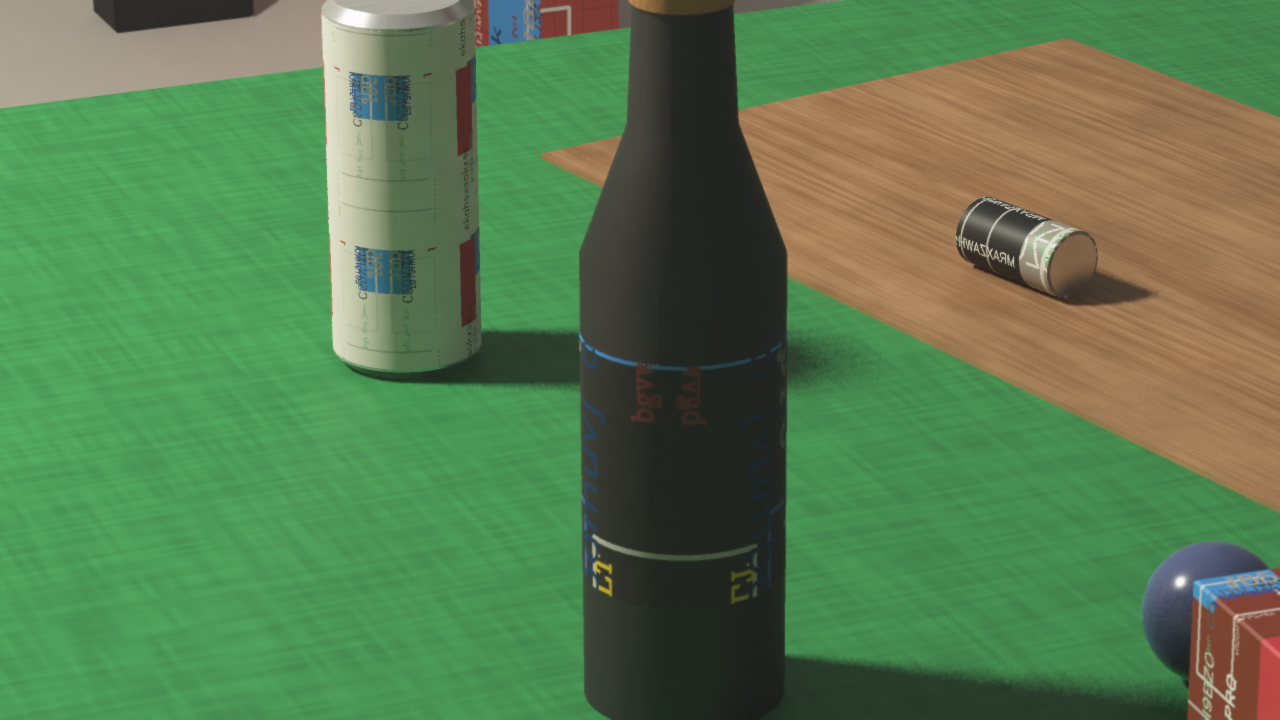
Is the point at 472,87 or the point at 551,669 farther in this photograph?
the point at 472,87

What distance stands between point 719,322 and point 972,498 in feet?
0.756

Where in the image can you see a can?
(402, 184)

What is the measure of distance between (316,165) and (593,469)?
0.523 meters

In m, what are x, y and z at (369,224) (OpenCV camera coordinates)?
(-0.094, -0.047, 1.499)

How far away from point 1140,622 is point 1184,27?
0.634 m

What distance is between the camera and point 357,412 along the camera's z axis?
149.2 centimetres

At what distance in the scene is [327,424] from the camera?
148.2 centimetres

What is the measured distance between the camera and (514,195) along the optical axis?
170.5cm

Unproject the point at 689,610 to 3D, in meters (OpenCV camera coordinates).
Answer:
(0.014, 0.072, 1.243)

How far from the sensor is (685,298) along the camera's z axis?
120.8 centimetres

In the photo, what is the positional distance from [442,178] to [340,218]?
40 millimetres

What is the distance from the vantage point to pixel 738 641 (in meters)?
1.252

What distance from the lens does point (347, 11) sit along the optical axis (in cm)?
147.9

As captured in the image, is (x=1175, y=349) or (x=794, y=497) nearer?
(x=794, y=497)

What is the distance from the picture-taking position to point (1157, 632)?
50.07 inches

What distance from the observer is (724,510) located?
123.4 cm
